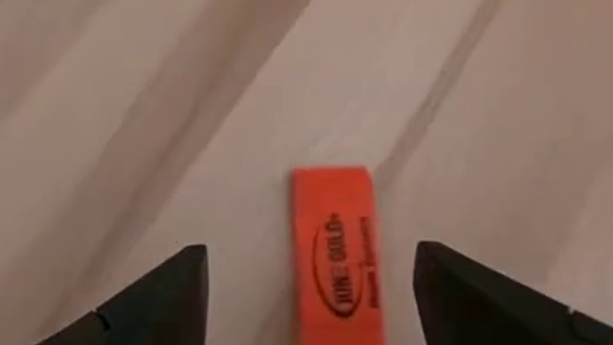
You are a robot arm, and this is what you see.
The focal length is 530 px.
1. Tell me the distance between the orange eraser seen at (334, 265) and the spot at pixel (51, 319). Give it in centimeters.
7
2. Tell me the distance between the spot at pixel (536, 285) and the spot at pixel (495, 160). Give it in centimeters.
3
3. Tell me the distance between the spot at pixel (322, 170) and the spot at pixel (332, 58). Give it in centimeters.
3
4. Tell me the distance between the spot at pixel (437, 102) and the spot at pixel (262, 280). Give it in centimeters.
7
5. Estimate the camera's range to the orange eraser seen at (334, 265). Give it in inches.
5
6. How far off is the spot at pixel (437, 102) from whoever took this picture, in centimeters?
15
